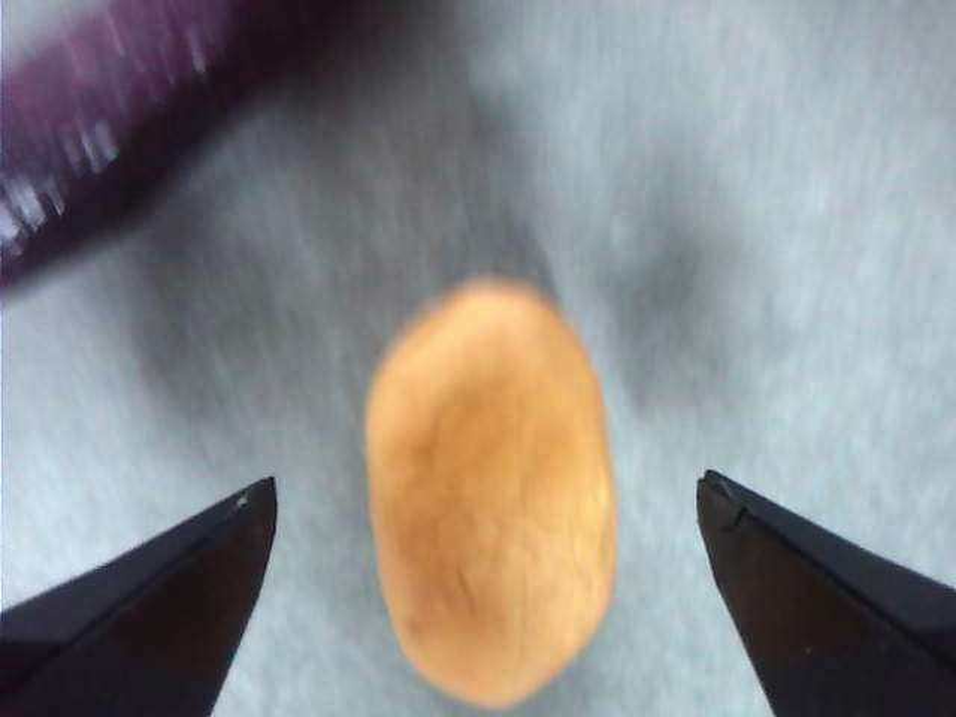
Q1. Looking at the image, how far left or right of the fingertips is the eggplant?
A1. 8.9 cm left

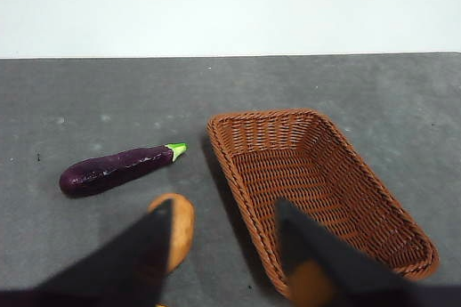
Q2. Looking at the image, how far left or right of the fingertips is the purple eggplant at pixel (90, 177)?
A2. 16.1 cm left

